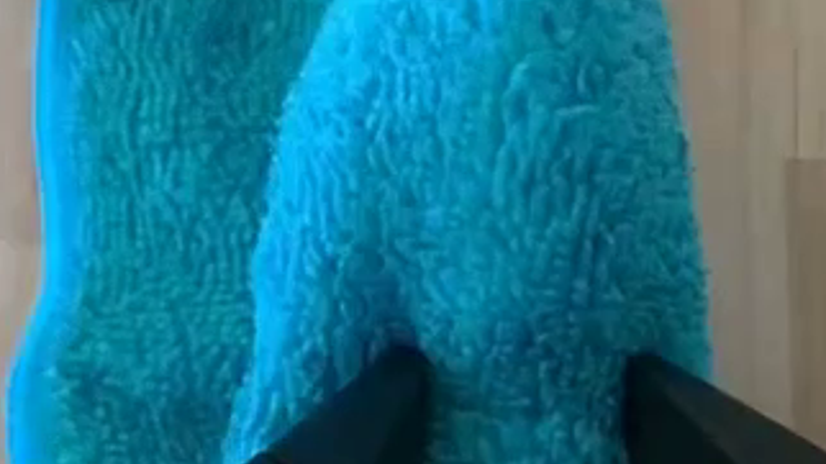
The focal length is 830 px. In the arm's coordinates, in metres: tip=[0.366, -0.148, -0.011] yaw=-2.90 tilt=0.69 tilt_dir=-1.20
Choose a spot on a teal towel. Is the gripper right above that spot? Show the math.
Teal towel: pixel (362, 139)
Going straight down, the gripper lands at: (540, 395)
Error right in the image: about -0.020 m
Error up in the image: about 0.030 m
Image right, in the arm's axes = (cos(yaw), sin(yaw)) = (cos(-2.90), sin(-2.90)) = (-0.971, -0.239)
Image up, in the arm's axes = (-sin(yaw), cos(yaw)) = (0.239, -0.971)
Move = error right * image right + error up * image up = -0.020 * (-0.971, -0.239) + 0.030 * (0.239, -0.971) = (0.027, -0.024) m
Target = tip + move = (0.366, -0.148) + (0.027, -0.024) = (0.393, -0.172) m
Distance to move = sqrt(0.027^2 + (-0.024)^2) = 0.036 m
Lined up (within 0.02 m)? 0.036 >= 0.02, so no
